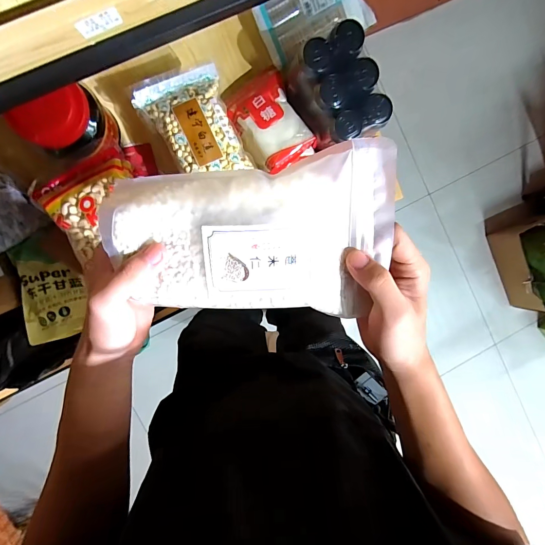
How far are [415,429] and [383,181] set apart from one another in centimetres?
22.7

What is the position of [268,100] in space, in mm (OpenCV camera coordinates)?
(-8, -336, 633)

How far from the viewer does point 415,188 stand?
52.55 inches

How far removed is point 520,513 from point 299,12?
2.054 m

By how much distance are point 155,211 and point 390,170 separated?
172mm

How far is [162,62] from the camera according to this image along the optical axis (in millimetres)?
659

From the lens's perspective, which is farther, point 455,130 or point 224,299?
point 455,130

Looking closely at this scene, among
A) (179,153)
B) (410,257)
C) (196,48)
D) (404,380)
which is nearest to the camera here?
(410,257)

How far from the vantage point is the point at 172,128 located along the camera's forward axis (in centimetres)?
55.4

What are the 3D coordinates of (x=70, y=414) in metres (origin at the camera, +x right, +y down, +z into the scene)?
(-0.169, 0.119, 0.271)

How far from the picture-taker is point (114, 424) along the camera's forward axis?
297mm

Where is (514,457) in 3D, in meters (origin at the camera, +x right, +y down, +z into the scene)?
(1.065, 0.814, 1.424)

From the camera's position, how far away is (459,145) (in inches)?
53.69

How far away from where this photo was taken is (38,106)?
18.83 inches

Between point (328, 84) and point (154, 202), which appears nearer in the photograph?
point (154, 202)

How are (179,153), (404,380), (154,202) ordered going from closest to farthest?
(154,202) < (404,380) < (179,153)

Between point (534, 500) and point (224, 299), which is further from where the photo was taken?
point (534, 500)

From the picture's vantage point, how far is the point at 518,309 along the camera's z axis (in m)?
1.335

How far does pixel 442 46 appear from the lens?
1288mm

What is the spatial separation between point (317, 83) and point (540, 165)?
50.36 inches

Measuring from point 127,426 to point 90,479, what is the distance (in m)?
0.050

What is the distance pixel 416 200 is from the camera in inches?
52.60

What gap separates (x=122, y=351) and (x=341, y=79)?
582 mm
